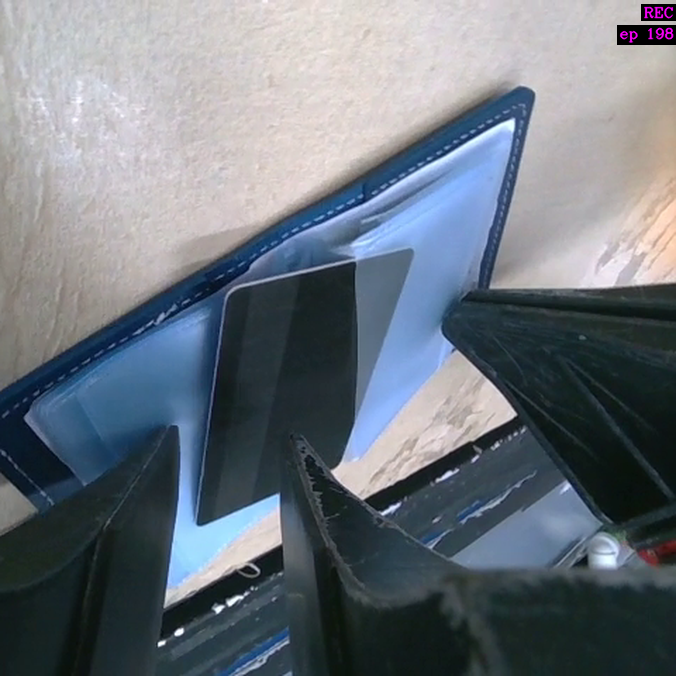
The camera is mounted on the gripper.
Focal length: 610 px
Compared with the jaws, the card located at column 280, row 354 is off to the right.
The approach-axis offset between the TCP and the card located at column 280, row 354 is 0.021 m.
